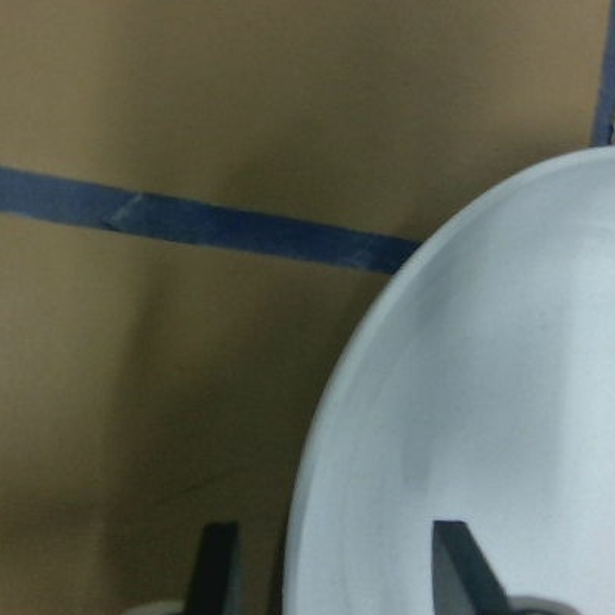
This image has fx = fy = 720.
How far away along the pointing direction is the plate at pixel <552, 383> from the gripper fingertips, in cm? 5.5 cm along the approach axis.
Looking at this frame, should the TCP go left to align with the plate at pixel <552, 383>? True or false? False.
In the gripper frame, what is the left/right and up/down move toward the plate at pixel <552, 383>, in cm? Go 6.7 cm to the right and 2.8 cm up.
